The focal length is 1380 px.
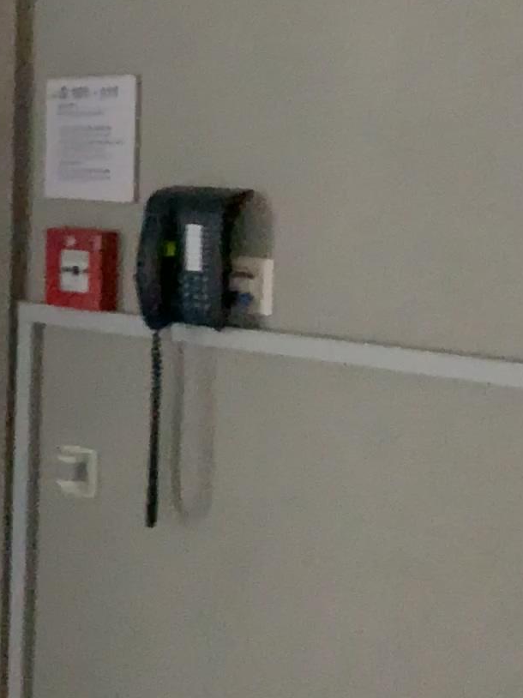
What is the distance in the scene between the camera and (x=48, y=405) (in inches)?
95.0

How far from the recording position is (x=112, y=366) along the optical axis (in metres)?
2.31

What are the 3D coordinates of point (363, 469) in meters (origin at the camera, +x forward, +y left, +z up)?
(2.03, -0.15, -0.17)

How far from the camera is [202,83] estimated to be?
2.14 m

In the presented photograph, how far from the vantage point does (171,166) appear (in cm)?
220

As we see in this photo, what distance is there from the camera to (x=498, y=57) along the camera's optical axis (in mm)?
1822

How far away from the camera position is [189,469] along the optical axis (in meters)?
2.23

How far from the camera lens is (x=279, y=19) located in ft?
6.67

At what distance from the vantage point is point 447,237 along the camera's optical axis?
1.90 meters

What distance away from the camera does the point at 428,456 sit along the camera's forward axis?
196 centimetres

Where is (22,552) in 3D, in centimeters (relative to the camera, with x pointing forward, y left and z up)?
(249, 42, -36)
